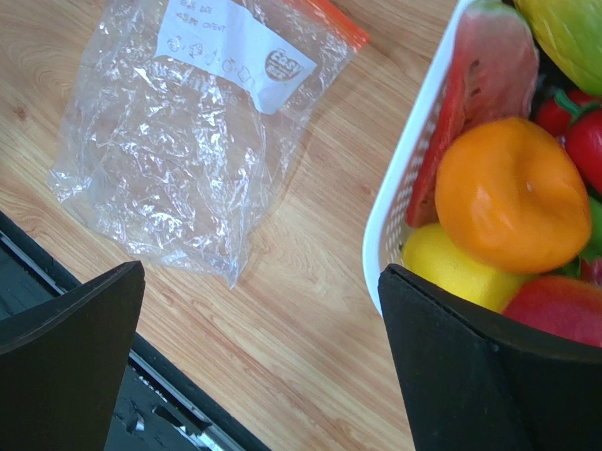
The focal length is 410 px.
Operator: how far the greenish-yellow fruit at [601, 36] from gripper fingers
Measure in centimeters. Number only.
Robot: 18.3
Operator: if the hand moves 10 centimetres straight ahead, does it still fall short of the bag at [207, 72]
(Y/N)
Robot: Y
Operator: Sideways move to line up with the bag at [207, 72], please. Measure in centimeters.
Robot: left by 4.1
